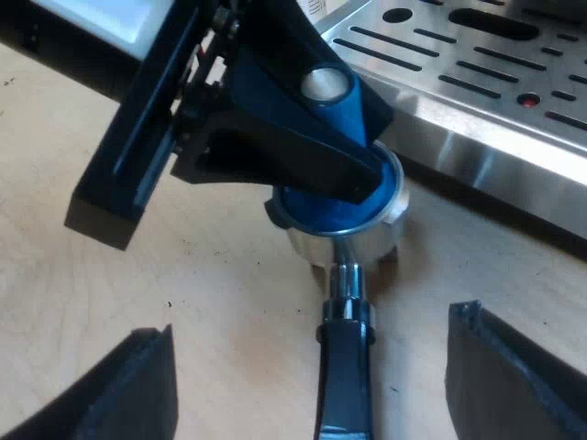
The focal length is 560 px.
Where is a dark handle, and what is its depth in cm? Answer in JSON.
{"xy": [343, 419], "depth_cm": 21.9}
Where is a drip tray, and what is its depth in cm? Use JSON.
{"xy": [481, 78], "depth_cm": 29.7}
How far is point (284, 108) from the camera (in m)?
0.19
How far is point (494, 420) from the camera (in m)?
0.10
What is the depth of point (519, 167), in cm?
26.3
